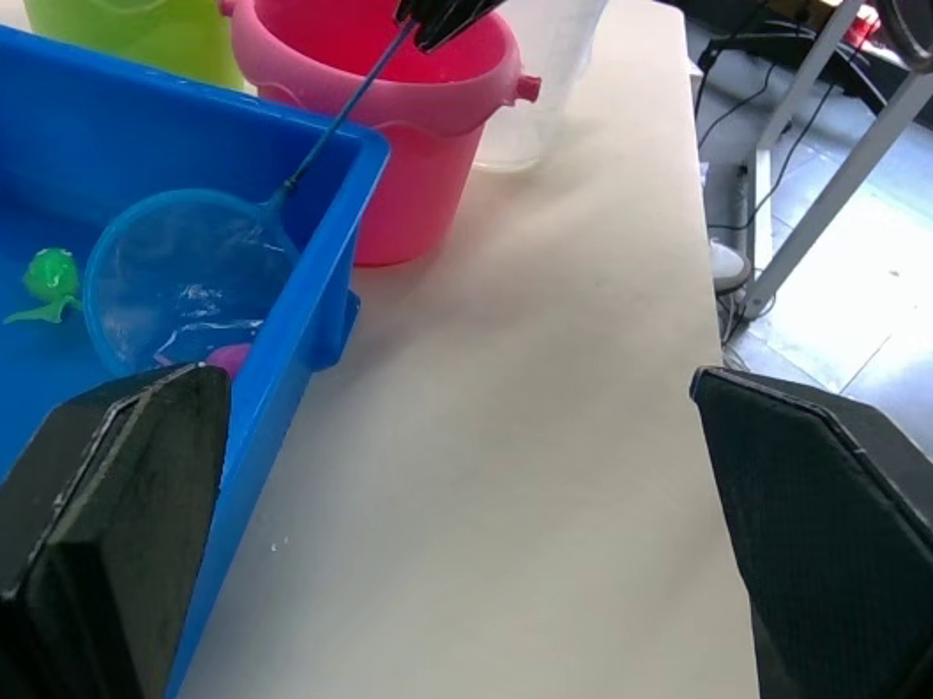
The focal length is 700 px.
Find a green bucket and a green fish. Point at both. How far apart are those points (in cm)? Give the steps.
Green bucket: at (140, 39), depth ≈ 30.8 cm
Green fish: at (50, 278), depth ≈ 25.6 cm
Offset in the image plane ≈ 11.8 cm
Depth offset = 30.8 - 25.6 = 5.2 cm
Distance = √(offset in the image plane² + depth offset²) = √(11.8² + 5.2²) = 12.9 cm
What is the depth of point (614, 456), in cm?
28.2
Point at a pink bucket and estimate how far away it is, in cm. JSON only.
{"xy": [432, 157], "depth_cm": 28.4}
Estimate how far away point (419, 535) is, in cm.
24.3
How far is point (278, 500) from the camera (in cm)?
24.0
